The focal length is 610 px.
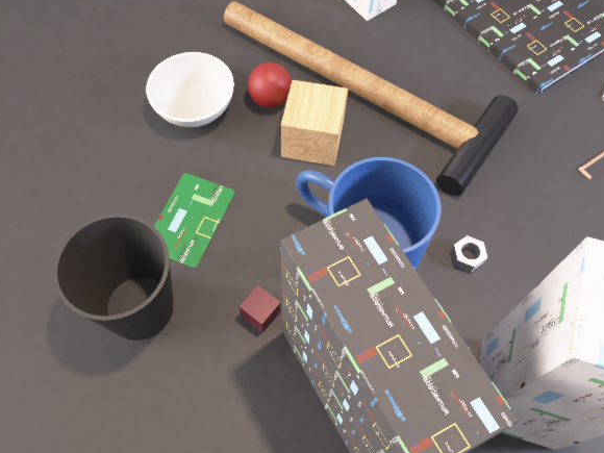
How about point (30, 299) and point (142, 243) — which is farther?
point (30, 299)

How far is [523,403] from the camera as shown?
15.44 inches

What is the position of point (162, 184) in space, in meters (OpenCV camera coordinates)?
(-0.132, -0.039, 0.570)

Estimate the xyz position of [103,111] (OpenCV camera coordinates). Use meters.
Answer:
(-0.200, -0.115, 0.608)

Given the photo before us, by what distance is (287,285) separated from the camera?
0.39 m

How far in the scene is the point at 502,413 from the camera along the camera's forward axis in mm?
306

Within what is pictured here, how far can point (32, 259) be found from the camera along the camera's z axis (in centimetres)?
53.2

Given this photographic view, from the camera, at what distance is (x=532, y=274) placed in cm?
53.7

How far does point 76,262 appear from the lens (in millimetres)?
456

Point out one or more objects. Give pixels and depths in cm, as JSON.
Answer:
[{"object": "block", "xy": [312, 122], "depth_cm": 54.3}, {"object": "nut", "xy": [473, 247], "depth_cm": 54.0}, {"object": "ball", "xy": [269, 84], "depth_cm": 57.8}, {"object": "box", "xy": [383, 351], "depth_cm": 31.9}]

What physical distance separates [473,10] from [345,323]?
0.47m

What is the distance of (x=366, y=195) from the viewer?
546 mm

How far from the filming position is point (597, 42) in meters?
0.65

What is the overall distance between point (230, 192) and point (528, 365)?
30.7 cm

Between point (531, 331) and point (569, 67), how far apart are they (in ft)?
1.18

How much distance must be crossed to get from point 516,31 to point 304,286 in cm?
44.6
